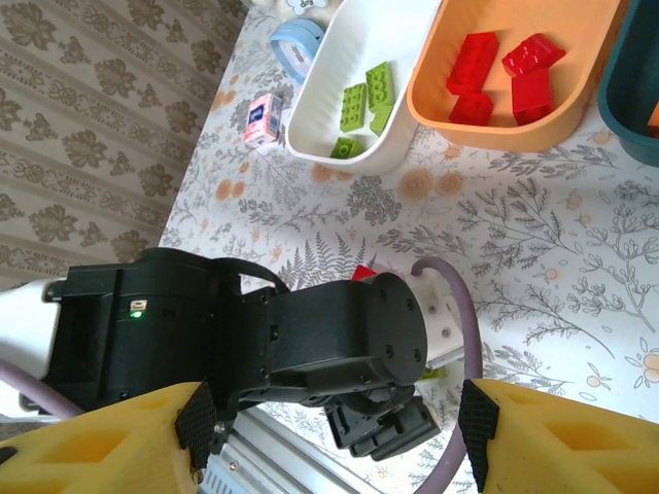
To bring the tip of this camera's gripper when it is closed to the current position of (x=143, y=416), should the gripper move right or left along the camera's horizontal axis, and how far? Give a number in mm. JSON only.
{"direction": "left", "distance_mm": 36}

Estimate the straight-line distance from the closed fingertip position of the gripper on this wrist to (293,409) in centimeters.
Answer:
40.5

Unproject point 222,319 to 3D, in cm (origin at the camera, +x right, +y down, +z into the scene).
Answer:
(-5.7, 3.8, 21.0)

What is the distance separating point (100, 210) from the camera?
0.74 metres

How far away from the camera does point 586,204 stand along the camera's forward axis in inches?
13.48

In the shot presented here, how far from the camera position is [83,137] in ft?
2.28

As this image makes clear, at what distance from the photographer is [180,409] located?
0.07m

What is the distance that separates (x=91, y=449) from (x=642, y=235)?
37.8cm

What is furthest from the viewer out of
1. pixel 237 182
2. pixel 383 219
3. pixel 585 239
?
pixel 237 182

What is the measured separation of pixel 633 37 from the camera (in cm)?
30.9

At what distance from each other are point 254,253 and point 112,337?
412 mm

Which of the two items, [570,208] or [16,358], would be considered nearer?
[16,358]

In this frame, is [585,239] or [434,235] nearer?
[585,239]

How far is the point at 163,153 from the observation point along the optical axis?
0.81 metres

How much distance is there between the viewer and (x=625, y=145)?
0.30 m

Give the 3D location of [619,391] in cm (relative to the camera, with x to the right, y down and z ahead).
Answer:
(21.2, 10.7, 29.4)

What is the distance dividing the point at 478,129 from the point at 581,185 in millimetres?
103

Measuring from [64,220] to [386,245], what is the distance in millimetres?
585

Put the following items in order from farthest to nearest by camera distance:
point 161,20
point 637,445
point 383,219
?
point 161,20
point 383,219
point 637,445

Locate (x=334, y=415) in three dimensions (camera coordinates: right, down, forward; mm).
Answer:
(1, 125, 298)

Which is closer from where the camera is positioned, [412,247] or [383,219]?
[412,247]

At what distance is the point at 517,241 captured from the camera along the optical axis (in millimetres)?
369

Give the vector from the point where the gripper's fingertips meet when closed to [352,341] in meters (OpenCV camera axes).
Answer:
(0.007, 0.004, 0.076)

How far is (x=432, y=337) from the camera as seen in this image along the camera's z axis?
0.27 m

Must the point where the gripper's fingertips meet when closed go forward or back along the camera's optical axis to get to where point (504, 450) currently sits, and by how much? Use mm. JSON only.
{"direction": "back", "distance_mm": 21}

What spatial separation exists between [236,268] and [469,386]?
16.3 centimetres

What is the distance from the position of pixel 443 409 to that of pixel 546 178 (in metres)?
0.23
